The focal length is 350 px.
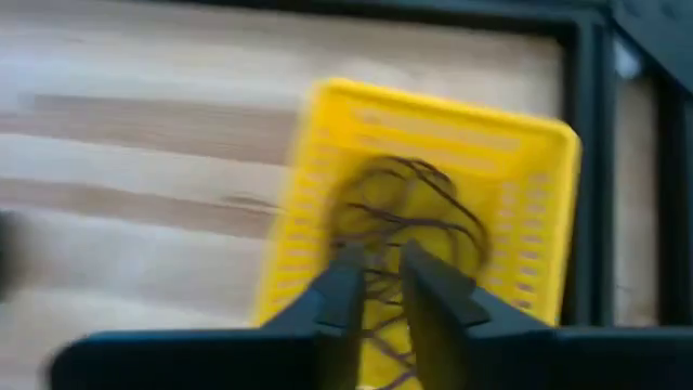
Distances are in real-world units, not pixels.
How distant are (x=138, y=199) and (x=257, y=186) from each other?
2.79 inches

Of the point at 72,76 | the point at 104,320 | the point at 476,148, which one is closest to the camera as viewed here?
the point at 476,148

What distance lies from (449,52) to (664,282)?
0.173 m

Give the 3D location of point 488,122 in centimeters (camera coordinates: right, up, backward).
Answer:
(5.8, 3.1, -15.2)

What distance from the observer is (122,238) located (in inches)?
7.92

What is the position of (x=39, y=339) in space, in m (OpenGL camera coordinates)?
(-0.175, -0.080, -0.193)

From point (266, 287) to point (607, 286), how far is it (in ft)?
0.535

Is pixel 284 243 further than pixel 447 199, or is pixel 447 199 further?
pixel 447 199

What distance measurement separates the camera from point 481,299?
68mm

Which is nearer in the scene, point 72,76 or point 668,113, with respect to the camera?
point 668,113

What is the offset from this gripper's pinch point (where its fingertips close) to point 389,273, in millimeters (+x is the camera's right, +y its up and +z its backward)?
(9, -23, -80)

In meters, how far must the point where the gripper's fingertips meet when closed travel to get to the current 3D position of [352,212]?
0.089

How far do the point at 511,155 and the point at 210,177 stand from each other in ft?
0.538

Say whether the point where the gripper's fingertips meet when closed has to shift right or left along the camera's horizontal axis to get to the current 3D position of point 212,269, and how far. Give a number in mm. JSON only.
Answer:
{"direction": "left", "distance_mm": 90}

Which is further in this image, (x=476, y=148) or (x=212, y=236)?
(x=212, y=236)

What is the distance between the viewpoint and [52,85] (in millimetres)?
217

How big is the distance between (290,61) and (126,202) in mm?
129

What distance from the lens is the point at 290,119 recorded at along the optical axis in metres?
0.210

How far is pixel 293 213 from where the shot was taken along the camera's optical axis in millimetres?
151

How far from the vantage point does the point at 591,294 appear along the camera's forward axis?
172 mm

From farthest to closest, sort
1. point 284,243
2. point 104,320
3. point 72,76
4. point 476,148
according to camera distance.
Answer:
point 72,76 → point 104,320 → point 476,148 → point 284,243

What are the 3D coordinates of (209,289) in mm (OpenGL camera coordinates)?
(-81, -53, -195)

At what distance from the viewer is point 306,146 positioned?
0.150 metres

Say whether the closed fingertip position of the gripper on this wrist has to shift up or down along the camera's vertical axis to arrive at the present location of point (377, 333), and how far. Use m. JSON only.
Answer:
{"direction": "down", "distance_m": 0.055}

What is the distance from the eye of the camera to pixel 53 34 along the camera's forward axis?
0.731 ft

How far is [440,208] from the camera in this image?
0.195 m

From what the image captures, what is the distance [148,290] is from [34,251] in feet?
0.240
